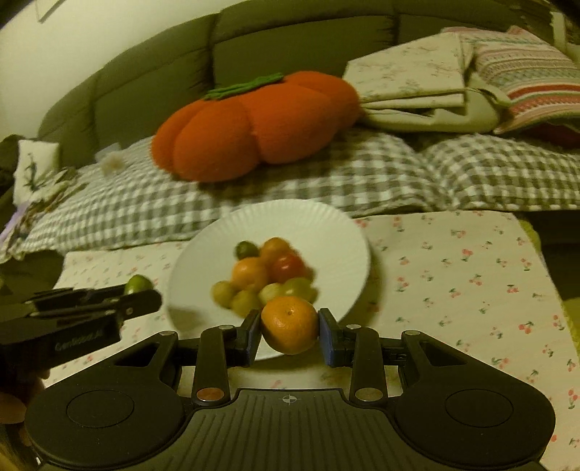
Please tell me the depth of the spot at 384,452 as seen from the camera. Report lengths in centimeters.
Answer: 3.8 centimeters
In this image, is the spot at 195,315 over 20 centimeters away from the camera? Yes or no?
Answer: yes
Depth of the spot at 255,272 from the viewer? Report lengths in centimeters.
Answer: 26.2 centimeters
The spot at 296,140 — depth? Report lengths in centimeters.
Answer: 32.4 centimeters
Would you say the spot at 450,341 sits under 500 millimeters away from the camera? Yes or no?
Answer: yes
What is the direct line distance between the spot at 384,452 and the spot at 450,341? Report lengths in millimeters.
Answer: 208 millimeters
